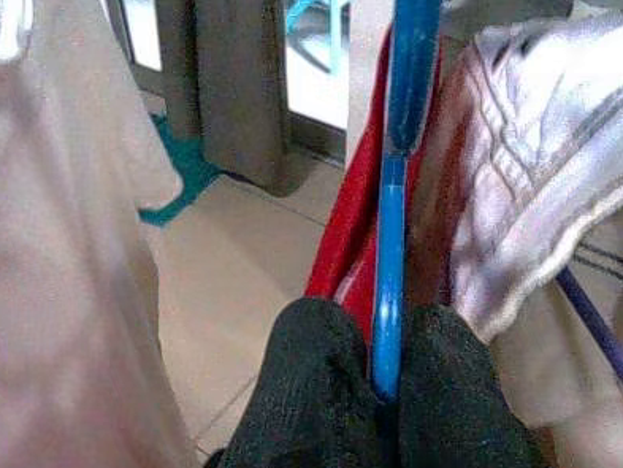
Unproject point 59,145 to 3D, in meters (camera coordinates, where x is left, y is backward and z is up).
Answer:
(0.132, -0.339, 0.046)

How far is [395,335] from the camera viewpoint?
0.081 metres

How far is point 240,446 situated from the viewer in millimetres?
66

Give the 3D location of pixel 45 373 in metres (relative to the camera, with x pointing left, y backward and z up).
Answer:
(0.125, -0.299, -0.066)

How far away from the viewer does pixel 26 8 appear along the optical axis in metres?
0.301

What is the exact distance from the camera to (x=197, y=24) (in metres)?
1.263

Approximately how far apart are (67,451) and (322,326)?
272mm

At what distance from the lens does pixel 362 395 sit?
0.074 meters

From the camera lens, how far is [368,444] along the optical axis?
2.73 inches

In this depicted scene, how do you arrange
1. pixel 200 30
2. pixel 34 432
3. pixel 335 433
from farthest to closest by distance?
pixel 200 30 > pixel 34 432 > pixel 335 433

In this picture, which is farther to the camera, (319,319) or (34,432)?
(34,432)

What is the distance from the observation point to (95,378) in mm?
347

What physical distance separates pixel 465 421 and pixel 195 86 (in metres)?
1.378

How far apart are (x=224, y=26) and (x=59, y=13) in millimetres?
919

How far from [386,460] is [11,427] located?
24.2cm

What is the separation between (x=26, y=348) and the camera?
28.8 cm

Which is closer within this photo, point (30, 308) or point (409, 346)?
point (409, 346)

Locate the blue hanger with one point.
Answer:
(390,259)
